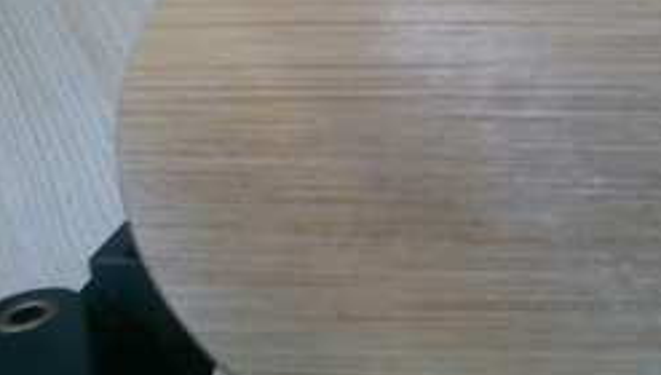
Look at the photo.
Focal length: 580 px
Input: I need to know which of the surface at (36, 62) and the surface at (164, 341) is farther from the camera.
Output: the surface at (36, 62)
Input: closer one? the surface at (65, 312) / the surface at (30, 196)
Output: the surface at (65, 312)
Input: Work out how far the surface at (84, 73) is from the camera's viewpoint. Measure in centimetres.
Output: roughly 17.1 cm
Input: what's the real distance the surface at (164, 341) to the surface at (84, 73)
Measure in centimetres.
Output: roughly 11.4 cm
Input: Of the surface at (378, 65) and the surface at (30, 220), which has the smaller depth?
Output: the surface at (378, 65)
